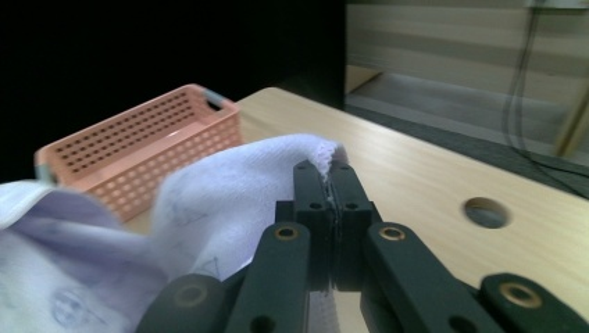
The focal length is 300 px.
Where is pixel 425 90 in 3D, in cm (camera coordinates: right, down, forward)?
(81.3, -46.5, 185.7)

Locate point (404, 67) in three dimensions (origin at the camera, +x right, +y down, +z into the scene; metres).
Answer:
(0.551, -0.492, 1.496)

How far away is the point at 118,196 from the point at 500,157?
1.463 meters

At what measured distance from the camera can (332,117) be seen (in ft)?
1.937

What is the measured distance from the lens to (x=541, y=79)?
1128 mm

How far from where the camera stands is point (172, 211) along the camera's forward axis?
7.16 inches

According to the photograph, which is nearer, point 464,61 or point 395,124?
point 464,61

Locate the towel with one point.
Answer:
(229, 188)

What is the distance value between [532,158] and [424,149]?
45.14 inches

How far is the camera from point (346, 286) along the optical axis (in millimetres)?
81

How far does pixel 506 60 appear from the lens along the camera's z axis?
116.4cm

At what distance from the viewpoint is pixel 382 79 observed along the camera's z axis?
207.0 centimetres

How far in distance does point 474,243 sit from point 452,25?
121.4cm

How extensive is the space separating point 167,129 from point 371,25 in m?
1.242

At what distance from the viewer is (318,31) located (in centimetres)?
127.1

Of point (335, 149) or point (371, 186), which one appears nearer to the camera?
point (335, 149)

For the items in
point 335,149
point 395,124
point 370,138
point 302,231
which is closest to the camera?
point 302,231

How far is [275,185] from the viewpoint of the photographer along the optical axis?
148mm
